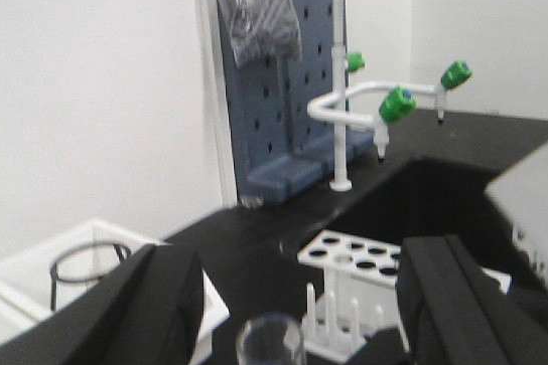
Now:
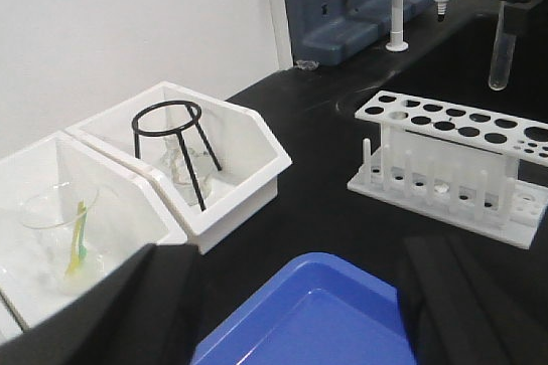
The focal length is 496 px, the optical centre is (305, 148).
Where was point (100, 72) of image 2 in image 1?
[23, 210]
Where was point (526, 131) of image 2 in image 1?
hidden
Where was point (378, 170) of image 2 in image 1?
[323, 321]
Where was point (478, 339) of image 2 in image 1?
on the gripper
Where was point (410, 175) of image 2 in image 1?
[357, 327]
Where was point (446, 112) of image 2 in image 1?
[391, 256]
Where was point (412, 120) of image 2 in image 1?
[357, 265]
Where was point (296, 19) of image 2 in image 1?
[241, 156]
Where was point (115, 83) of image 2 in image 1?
[39, 222]
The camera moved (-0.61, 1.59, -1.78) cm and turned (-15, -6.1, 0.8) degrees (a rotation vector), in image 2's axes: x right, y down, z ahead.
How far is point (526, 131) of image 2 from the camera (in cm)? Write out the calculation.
Match in image 1: hidden, so can't triangulate
Estimated depth ≈ 55.2 cm
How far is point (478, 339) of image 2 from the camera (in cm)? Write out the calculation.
Match in image 1: it moves with the camera, so can't triangulate
Estimated depth ≈ 8.7 cm
